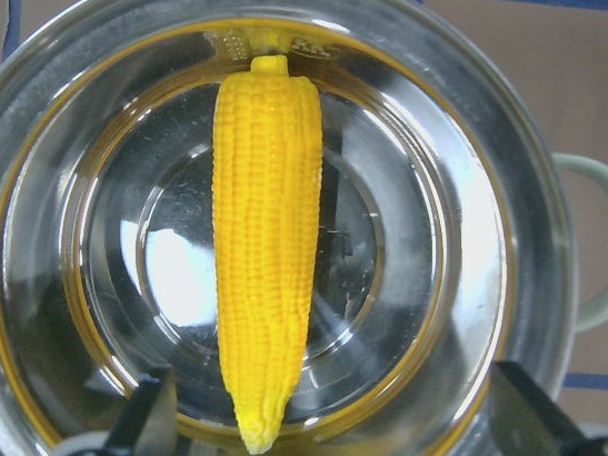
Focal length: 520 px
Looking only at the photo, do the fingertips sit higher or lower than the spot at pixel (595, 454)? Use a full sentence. In the photo, the fingertips appear higher than the spot at pixel (595, 454).
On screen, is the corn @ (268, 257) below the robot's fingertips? No.
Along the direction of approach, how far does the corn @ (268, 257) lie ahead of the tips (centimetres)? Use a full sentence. In the pointing direction, the distance still to close between the jaws and the corn @ (268, 257) is 6.4 centimetres.
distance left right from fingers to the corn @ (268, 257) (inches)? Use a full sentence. The arm's lateral step to align the jaws with the corn @ (268, 257) is 0.8 inches left.
